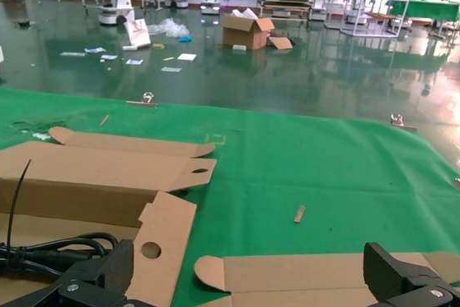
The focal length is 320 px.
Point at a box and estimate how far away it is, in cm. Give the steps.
Location: (248, 32)
Endpoints: (223, 31), (266, 34)
Size in the image = √((266 − 223)² + (34 − 31)²) = 43 px
Actual size ≈ 56.2 cm
Distance = focal length × actual size / size in the image = 320 × 56.2 / 43 = 418.2 cm
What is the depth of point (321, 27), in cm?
522.3
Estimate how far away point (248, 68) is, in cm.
350.6
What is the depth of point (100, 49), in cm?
382.4
